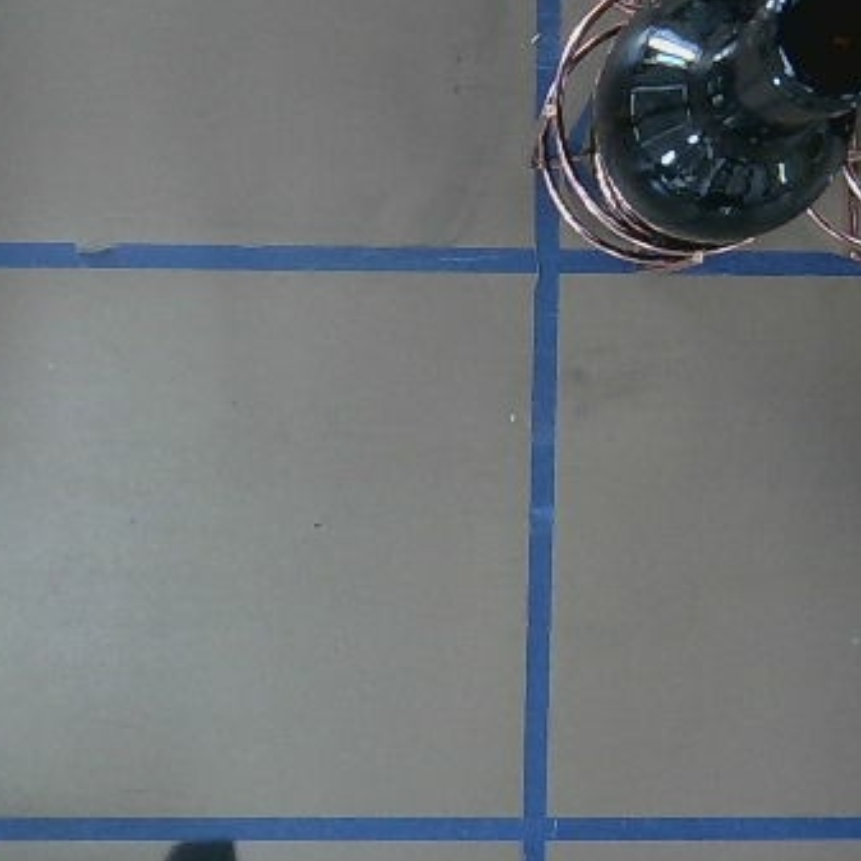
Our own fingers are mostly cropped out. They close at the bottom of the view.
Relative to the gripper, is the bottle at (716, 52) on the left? no
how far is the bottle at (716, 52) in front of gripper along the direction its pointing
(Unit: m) 0.144 meters
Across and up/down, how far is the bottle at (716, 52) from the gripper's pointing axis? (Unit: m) 0.040 meters right, then 0.137 meters up
